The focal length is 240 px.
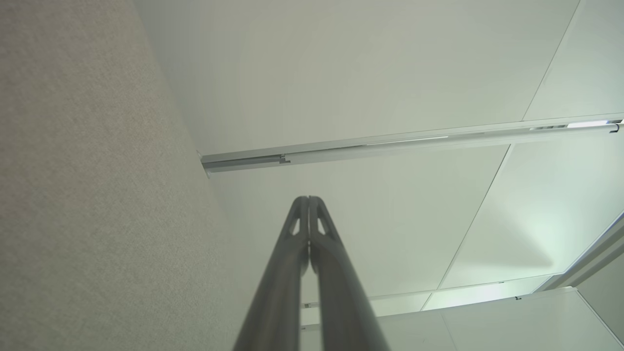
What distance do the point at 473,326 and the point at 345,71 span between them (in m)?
1.626

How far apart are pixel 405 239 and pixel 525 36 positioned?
776 millimetres

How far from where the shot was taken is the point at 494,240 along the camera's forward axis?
1.095 metres

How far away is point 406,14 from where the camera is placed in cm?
53.0

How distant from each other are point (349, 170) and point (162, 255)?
0.629 metres

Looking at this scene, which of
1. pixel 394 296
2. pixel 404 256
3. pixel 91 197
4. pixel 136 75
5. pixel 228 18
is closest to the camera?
pixel 91 197

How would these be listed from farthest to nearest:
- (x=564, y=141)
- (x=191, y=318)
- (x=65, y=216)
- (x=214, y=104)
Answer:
(x=564, y=141) → (x=214, y=104) → (x=191, y=318) → (x=65, y=216)

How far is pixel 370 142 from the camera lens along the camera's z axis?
75.1 centimetres

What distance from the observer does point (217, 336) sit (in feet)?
1.223

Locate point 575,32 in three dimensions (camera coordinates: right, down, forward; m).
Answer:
(0.661, -0.389, 0.556)

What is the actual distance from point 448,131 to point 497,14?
0.987 feet

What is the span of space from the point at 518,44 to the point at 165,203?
840 millimetres

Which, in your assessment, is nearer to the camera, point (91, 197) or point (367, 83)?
point (91, 197)

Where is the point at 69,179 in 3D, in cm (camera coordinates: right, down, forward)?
(-17.0, -0.5, 15.9)

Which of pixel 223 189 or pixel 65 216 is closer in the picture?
pixel 65 216

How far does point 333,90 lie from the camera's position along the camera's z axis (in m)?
0.634

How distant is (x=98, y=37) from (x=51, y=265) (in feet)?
0.631

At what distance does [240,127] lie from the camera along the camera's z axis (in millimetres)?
669

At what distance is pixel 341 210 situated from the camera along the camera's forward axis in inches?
35.79

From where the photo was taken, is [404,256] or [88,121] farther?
[404,256]

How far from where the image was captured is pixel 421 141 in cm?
74.7

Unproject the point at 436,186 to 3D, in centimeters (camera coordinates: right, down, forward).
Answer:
(44.5, 0.3, 86.3)

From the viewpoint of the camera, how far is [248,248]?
0.999 meters
